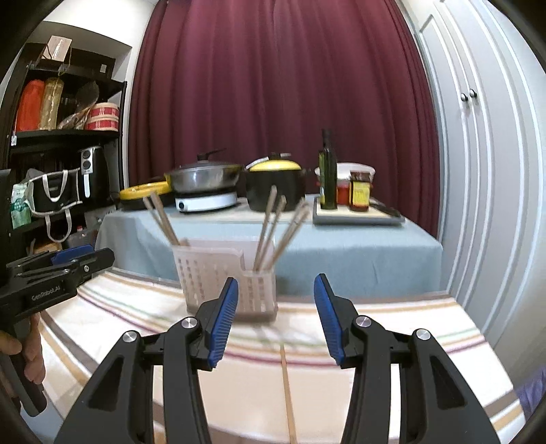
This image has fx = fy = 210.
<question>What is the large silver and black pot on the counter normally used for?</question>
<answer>Cooking food</answer>
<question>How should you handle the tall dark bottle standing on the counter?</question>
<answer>Grip it firmly and keep it upright</answer>
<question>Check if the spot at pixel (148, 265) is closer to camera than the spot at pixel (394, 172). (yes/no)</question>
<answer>yes</answer>
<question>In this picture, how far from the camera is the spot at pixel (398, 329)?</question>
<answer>about 297 mm</answer>
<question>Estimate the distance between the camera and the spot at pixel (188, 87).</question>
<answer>about 942 mm</answer>
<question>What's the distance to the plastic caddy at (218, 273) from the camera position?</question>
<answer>about 338 mm</answer>
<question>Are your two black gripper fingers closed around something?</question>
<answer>No, the gripper fingers are apart with nothing held between them.</answer>
